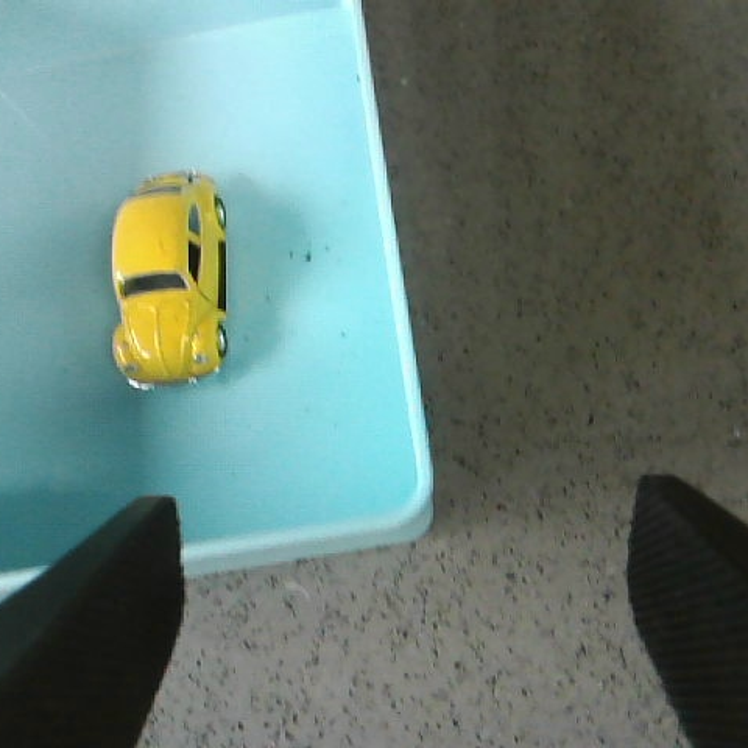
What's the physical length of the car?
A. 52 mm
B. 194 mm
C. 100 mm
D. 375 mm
C
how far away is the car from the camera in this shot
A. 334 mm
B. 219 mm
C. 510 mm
A
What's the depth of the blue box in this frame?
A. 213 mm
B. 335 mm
B
